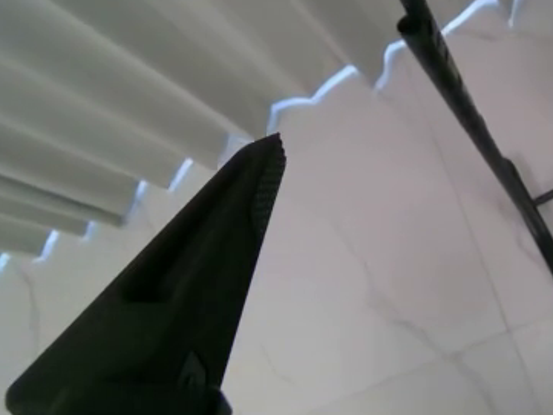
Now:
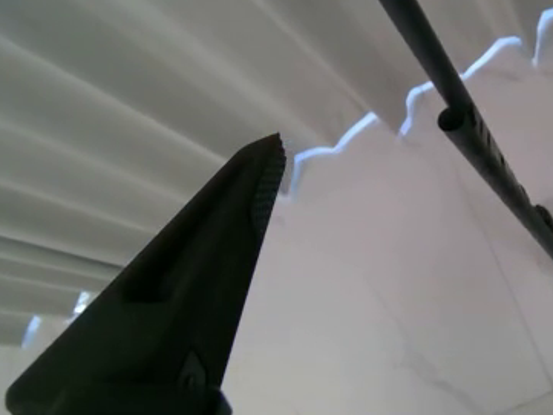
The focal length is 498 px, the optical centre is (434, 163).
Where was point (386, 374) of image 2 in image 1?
[351, 313]
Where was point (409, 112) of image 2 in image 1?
[386, 67]
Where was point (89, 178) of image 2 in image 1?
[64, 111]
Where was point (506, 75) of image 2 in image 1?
[482, 35]
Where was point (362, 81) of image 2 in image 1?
[341, 32]
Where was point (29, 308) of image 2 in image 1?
out of view
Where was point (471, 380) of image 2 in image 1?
[431, 319]
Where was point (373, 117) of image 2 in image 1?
[351, 69]
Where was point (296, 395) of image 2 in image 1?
[263, 332]
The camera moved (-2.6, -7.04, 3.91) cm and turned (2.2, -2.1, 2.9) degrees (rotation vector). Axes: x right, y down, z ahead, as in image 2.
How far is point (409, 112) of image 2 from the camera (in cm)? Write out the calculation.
In image 1: (386, 67)
Lens distortion: small
Corrected for the turn = (386, 67) rotated by (-2.2, 2.1, -2.9) degrees = (400, 89)
Shift in y = 89 - 112 = -23 px
Pixels from centre = 89 - 163 = -74 px
Depth = (focal length * move down - pixels from centre * move ahead) / shift = (498 * (-7.04) - (-74) * 3.91) / (-23) = (-3505.92 - (-289.34)) / (-23) = -3216.58 / (-23) = 139.9 cm
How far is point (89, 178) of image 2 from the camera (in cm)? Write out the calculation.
In image 1: (64, 111)
Lens distortion: too large to triangulate
Estimated depth ~ 115.8 cm
